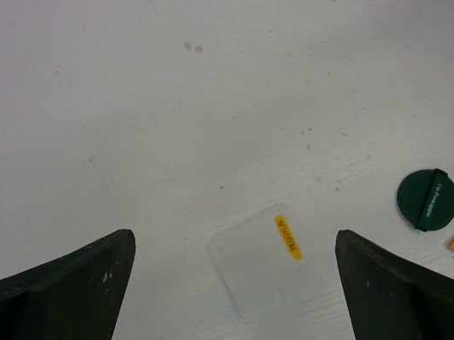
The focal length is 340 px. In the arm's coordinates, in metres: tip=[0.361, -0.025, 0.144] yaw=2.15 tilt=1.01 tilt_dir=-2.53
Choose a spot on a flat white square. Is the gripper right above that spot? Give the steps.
Flat white square: pixel (262, 268)
Spot straight below the gripper: (248, 240)
Gap right in the picture ≈ 0.011 m
Gap up in the picture ≈ -0.024 m
Picture right, in the arm's axes = (cos(yaw), sin(yaw)) = (cos(2.15), sin(2.15)) = (-0.547, 0.837)
Picture up, in the arm's axes = (-sin(yaw), cos(yaw)) = (-0.837, -0.547)
Move = gap right × picture right + gap up × picture up = 0.011 × (-0.547, 0.837) + (-0.024) × (-0.837, -0.547) = (0.014, 0.022) m
Goal = tip + move = (0.361, -0.025) + (0.014, 0.022) = (0.375, -0.003) m
Distance to move = √(0.014² + 0.022²) = 0.026 m
Lined up (within 0.02 m)? 0.026 ≥ 0.02, so no
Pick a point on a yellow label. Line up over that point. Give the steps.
Yellow label: pixel (288, 236)
Spot straight below the gripper: (248, 240)
Gap right in the picture ≈ 0.033 m
Gap up in the picture ≈ 0.003 m
Picture right, in the arm's axes = (cos(yaw), sin(yaw)) = (cos(2.15), sin(2.15)) = (-0.547, 0.837)
Picture up, in the arm's axes = (-sin(yaw), cos(yaw)) = (-0.837, -0.547)
Move = gap right × picture right + gap up × picture up = 0.033 × (-0.547, 0.837) + 0.003 × (-0.837, -0.547) = (-0.021, 0.026) m
Goal = tip + move = (0.361, -0.025) + (-0.021, 0.026) = (0.340, 0.001) m
Distance to move = √((-0.021)² + 0.026²) = 0.033 m
Lined up before moving (within 0.02 m)? 0.033 ≥ 0.02, so no
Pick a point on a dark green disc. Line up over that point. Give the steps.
Dark green disc: pixel (430, 200)
Spot straight below the gripper: (248, 240)
Gap right in the picture ≈ 0.152 m
Gap up in the picture ≈ 0.032 m
Picture right, in the arm's axes = (cos(yaw), sin(yaw)) = (cos(2.15), sin(2.15)) = (-0.547, 0.837)
Picture up, in the arm's axes = (-sin(yaw), cos(yaw)) = (-0.837, -0.547)
Move = gap right × picture right + gap up × picture up = 0.152 × (-0.547, 0.837) + 0.032 × (-0.837, -0.547) = (-0.110, 0.110) m
Goal = tip + move = (0.361, -0.025) + (-0.110, 0.110) = (0.251, 0.085) m
Distance to move = √((-0.110)² + 0.110²) = 0.156 m
Lined up before moving (within 0.02 m)? 0.156 ≥ 0.02, so no
